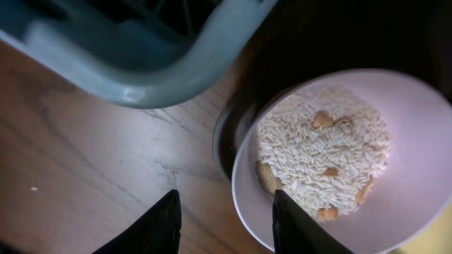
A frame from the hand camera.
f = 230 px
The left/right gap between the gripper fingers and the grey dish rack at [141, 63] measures 22 mm left.
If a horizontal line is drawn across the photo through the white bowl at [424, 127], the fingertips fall below it.
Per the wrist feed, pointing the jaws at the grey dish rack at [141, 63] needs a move up.
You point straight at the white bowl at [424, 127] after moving 122 mm right and 13 mm up.
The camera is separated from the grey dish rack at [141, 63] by 62 mm.
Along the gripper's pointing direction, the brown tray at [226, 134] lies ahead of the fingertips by 68 mm.
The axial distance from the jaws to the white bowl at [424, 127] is 55 mm.
